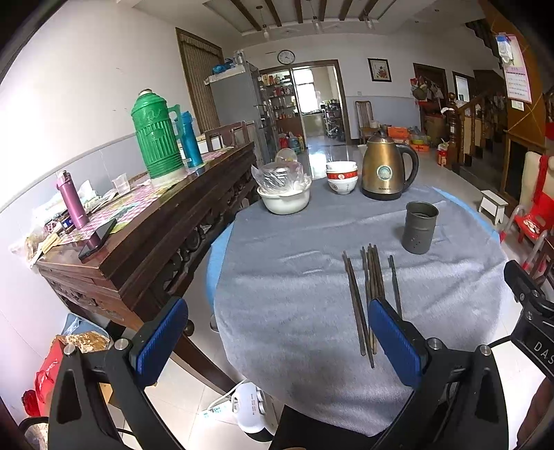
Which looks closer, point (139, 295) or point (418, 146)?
point (139, 295)

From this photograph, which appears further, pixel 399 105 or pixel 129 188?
pixel 399 105

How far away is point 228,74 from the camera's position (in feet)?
7.421

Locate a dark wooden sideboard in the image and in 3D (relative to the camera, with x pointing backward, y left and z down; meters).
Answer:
(145, 235), at (-0.376, 0.266, -0.003)

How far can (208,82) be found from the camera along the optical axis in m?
2.338

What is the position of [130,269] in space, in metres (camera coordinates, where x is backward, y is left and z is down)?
(-0.329, 0.276, 0.061)

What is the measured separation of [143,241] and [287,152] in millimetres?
2549

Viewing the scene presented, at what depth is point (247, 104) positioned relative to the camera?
251.6 cm

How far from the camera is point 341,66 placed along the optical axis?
3195mm

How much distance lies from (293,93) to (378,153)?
428.3 centimetres

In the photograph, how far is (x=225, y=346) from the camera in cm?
34.5

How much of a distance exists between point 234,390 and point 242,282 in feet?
1.578

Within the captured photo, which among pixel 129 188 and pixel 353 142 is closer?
pixel 129 188

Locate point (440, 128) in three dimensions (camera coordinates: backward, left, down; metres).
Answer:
(-3.006, -3.439, -2.282)

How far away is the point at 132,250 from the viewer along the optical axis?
1.108 ft

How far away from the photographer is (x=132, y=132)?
126.6 centimetres

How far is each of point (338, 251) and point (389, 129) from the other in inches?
162.95

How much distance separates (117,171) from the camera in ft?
3.843
